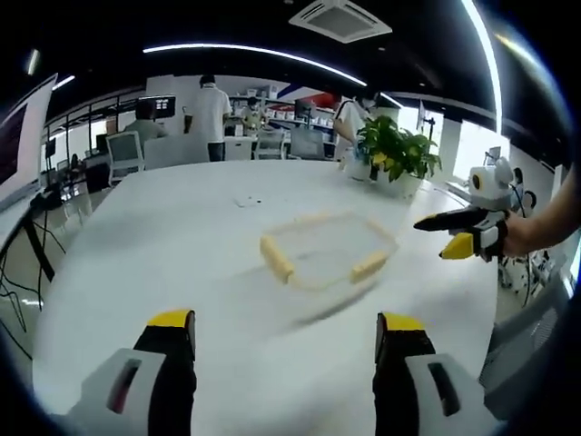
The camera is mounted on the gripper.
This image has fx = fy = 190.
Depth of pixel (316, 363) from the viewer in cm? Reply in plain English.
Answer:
Depth: 15.5 centimeters.
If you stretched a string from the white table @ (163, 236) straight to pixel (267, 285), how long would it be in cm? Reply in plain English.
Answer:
Approximately 22.8 centimeters.
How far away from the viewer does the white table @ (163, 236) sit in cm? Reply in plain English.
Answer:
31.4 centimeters.
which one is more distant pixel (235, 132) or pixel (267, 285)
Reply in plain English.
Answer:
pixel (235, 132)
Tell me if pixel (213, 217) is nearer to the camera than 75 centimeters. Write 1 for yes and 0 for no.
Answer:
1
